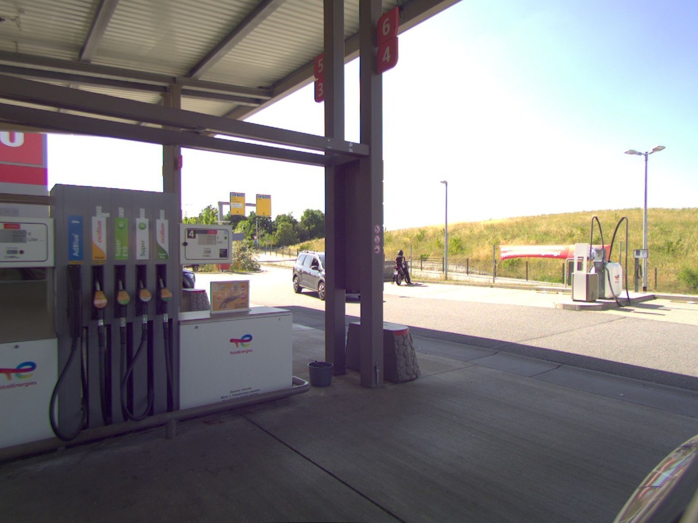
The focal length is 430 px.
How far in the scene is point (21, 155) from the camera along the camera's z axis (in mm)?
23827

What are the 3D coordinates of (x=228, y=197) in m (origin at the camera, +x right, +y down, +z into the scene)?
(-16.18, -8.35, 57.18)

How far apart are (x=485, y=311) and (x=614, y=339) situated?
383 cm

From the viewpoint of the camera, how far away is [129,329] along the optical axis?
854cm

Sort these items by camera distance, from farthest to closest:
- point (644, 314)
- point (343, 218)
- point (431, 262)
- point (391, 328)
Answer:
1. point (431, 262)
2. point (644, 314)
3. point (391, 328)
4. point (343, 218)

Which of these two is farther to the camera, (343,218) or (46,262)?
(343,218)

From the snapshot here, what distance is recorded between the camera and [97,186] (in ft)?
10.8

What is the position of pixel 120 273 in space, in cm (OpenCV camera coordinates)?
(-191, 9, 350)

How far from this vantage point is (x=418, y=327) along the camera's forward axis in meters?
9.33

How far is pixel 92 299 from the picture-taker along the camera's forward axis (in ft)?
10.8

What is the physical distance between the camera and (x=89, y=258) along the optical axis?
10.8 ft

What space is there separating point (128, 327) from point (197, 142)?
573 centimetres

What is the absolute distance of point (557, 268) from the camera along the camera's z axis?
38092mm

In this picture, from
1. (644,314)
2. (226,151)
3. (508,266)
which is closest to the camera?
(226,151)

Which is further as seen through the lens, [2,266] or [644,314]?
[644,314]

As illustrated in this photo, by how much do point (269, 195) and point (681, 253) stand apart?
1801 inches

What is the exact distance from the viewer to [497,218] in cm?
5913

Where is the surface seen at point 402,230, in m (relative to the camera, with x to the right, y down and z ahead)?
(7.59, -4.32, 63.15)

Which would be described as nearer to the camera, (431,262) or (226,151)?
(226,151)

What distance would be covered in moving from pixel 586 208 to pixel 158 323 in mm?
65631

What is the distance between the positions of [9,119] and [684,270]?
123ft

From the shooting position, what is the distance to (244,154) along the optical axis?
15.7ft

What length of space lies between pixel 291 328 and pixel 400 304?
17.5ft
